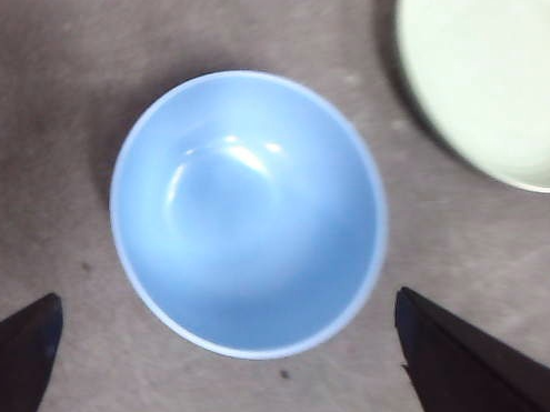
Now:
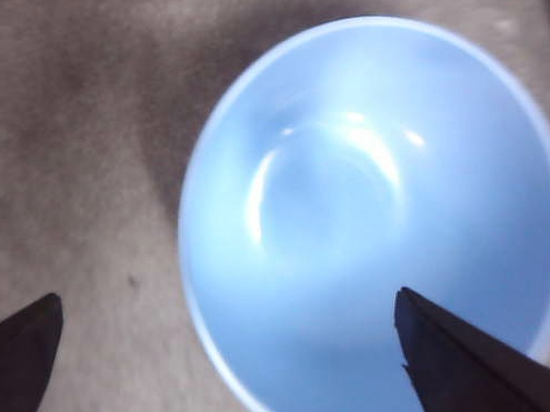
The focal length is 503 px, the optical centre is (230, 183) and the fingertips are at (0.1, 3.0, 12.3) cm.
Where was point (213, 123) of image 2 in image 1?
[128, 146]
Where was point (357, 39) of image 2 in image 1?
[228, 86]
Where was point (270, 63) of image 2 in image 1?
[167, 102]
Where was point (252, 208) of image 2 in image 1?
[169, 205]
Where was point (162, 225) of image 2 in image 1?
[106, 225]
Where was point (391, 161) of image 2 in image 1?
[267, 171]
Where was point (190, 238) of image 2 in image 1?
[123, 229]
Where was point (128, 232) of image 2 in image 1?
[81, 230]
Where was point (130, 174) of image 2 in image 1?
[81, 189]
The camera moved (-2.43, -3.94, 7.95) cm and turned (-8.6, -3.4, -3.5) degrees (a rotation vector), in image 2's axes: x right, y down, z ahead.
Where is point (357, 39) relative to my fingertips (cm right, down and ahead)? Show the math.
Same point in image 1: (228, 86)
Lens distortion: small
Without the rotation = (228, 86) rotated by (8.6, 3.4, 3.5) degrees = (267, 5)
Shift in x = 267 − 357 = -90 px
Pixels from centre = 267 − 230 = 37 px
Depth = (focal length × move right − pixels from centre × move ahead) / shift = (503 × (-2.43) − 37 × 7.95) / (-90) = (-1222.29 − 294.15) / (-90) = -1516.44 / (-90) = 16.8 cm
Right of the camera = (x − centre x) × depth / focal length = (357 − 230) × 16.8 / 503 = 4.2 cm
Down from the camera = (y − centre y) × depth / focal length = (39 − 183) × 16.8 / 503 = -4.8 cm
Offset = (right, down, depth) − fingertips = (4.2, -4.8, 16.8) − (0.1, 3.0, 12.3) = (4.1, -7.8, 4.5) cm
If I closed now, would that point be between the fingertips? no
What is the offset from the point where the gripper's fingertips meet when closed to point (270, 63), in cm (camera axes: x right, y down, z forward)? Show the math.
Same point in image 1: (167, 102)
Lens distortion: small
Without the rotation = (167, 102) rotated by (8.6, 3.4, 3.5) degrees = (203, 20)
Shift in x = 203 − 270 = -67 px
Pixels from centre = 203 − 230 = -27 px
Depth = (focal length × move right − pixels from centre × move ahead) / shift = (503 × (-2.43) − (-27) × 7.95) / (-67) = (-1222.29 − (-214.65)) / (-67) = -1007.64 / (-67) = 15.0 cm
Right of the camera = (x − centre x) × depth / focal length = (270 − 230) × 15.0 / 503 = 1.2 cm
Down from the camera = (y − centre y) × depth / focal length = (63 − 183) × 15.0 / 503 = -3.6 cm
Offset = (right, down, depth) − fingertips = (1.2, -3.6, 15.0) − (0.1, 3.0, 12.3) = (1.1, -6.6, 2.7) cm
If I closed now, would that point be between the fingertips? no
